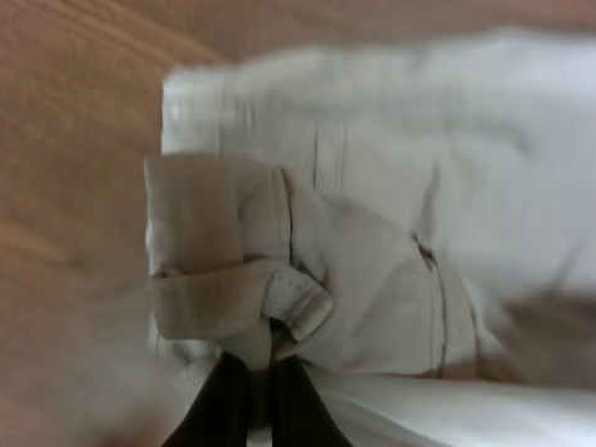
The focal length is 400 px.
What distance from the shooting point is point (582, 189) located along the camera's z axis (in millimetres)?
268

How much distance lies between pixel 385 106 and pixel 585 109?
0.401 ft

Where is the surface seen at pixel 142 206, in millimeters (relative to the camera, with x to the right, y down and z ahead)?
(-104, -11, 262)

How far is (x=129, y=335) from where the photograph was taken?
0.27 meters

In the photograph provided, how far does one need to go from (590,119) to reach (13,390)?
431 millimetres

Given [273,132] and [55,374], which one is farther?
[55,374]

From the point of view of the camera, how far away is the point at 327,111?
0.828 feet

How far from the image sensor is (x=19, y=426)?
280mm

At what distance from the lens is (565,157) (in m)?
0.27

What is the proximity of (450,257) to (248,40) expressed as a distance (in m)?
0.19

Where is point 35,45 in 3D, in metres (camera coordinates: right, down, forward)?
(-0.169, -0.115, 0.245)

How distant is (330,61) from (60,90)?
0.575 ft

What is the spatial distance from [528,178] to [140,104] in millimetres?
251

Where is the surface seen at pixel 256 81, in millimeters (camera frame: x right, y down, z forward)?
(-26, -88, 250)

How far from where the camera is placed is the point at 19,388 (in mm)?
276

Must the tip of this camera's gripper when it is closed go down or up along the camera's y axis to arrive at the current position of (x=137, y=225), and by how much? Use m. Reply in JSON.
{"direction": "up", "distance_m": 0.033}

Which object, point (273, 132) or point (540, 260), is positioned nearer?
point (273, 132)

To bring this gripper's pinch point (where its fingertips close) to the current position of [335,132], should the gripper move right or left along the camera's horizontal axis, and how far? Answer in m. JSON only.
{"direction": "right", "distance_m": 0.032}

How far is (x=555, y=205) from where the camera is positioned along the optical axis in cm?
26.8

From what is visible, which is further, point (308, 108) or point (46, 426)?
point (46, 426)

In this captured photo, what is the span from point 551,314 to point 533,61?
161mm

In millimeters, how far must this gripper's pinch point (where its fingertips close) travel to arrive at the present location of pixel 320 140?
181

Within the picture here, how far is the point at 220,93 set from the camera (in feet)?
0.82

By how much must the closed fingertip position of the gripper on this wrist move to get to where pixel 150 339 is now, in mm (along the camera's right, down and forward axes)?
(-95, 47, 180)

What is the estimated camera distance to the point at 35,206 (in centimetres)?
25.9
